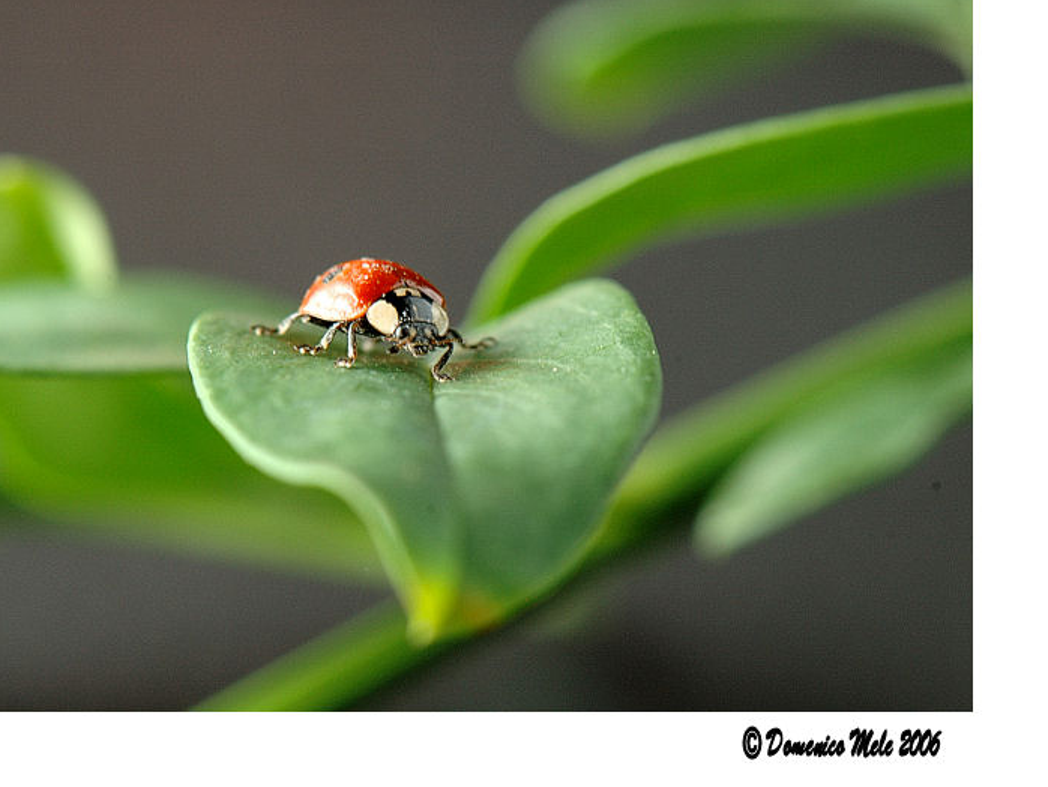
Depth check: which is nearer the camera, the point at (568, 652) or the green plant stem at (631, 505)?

the green plant stem at (631, 505)

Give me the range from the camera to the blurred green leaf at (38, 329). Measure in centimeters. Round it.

6 centimeters

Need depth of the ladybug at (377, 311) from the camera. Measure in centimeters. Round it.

6 centimeters

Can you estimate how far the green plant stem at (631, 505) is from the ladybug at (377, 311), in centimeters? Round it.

2 centimeters

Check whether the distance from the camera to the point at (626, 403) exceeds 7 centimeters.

no

